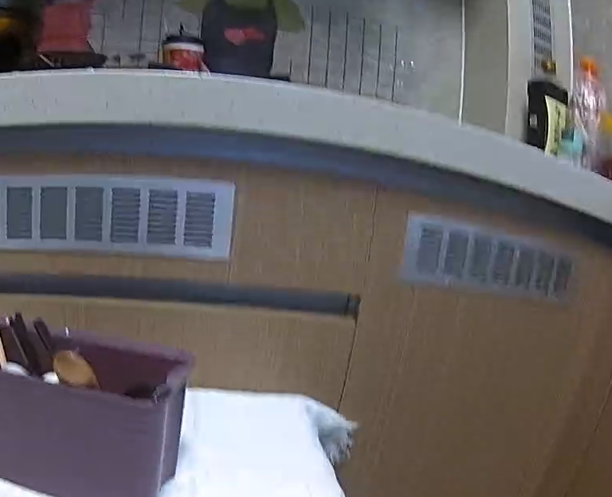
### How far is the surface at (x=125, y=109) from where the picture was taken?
It's 0.432 m away.

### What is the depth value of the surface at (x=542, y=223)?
About 0.592 m.

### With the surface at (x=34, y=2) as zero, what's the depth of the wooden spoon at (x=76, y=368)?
Roughly -0.356 m.

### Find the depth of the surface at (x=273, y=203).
The surface at (x=273, y=203) sits about 0.507 m away.

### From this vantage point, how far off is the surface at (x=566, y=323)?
Roughly 0.632 m from the viewpoint.

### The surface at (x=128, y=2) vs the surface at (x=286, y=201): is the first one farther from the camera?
yes

